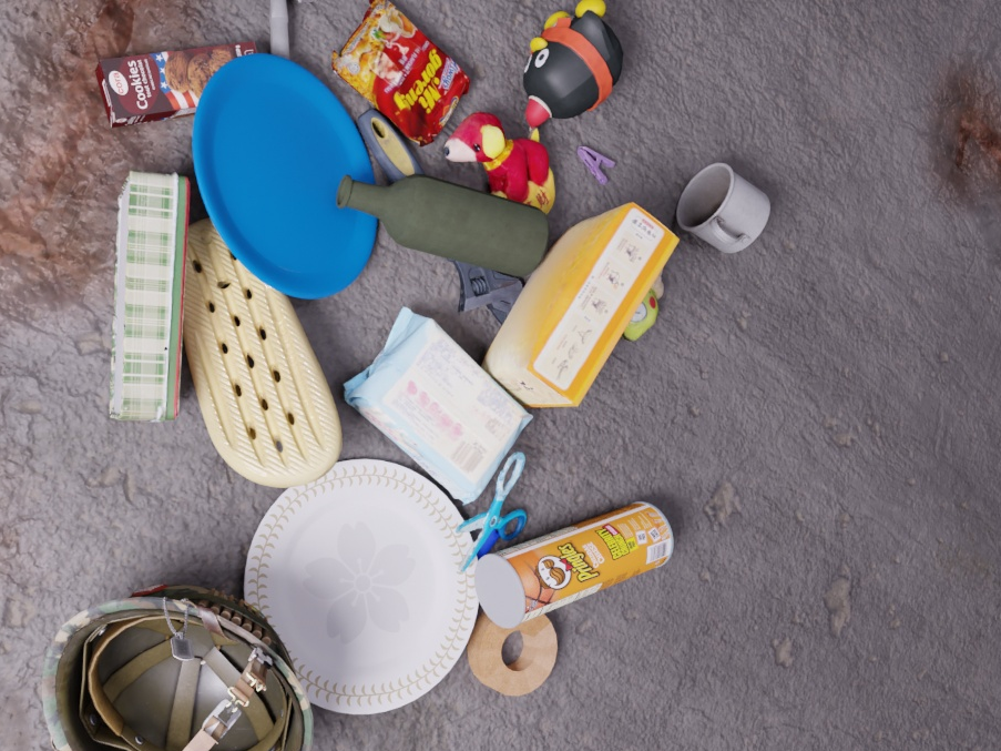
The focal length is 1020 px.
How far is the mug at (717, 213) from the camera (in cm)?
115.2
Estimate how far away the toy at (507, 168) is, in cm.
105.3
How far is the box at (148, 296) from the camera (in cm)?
86.4
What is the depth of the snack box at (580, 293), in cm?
100.9
